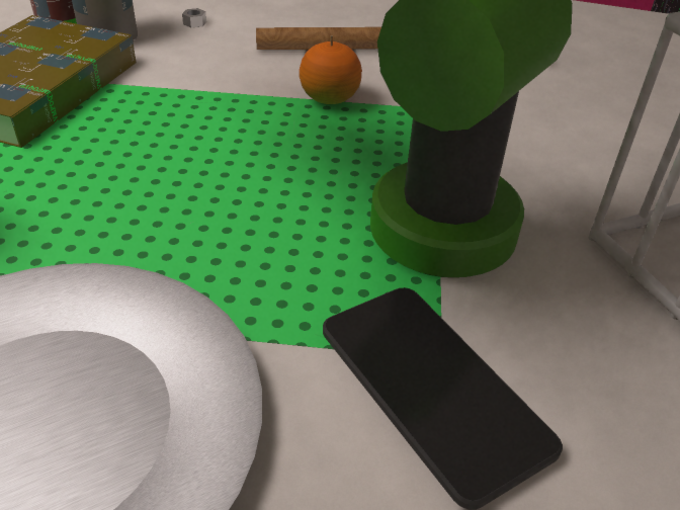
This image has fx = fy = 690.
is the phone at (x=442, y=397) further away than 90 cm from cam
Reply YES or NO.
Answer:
NO
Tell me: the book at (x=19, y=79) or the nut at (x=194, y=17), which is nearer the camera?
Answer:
The book
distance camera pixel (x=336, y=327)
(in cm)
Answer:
Roughly 46.4 cm
